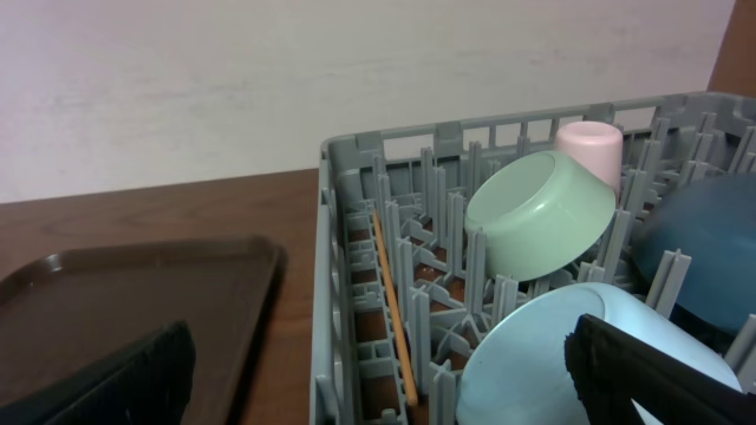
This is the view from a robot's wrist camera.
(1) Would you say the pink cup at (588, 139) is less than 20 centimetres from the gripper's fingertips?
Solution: no
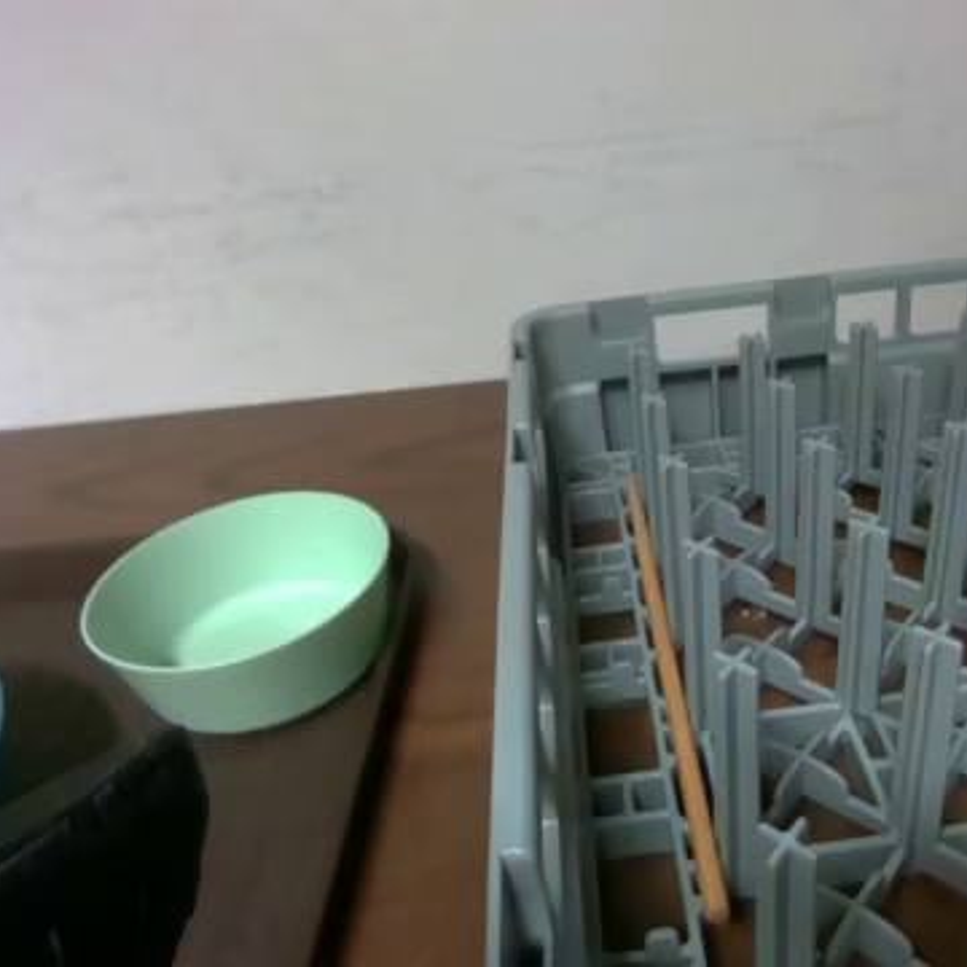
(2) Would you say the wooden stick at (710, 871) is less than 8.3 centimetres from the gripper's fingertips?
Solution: no
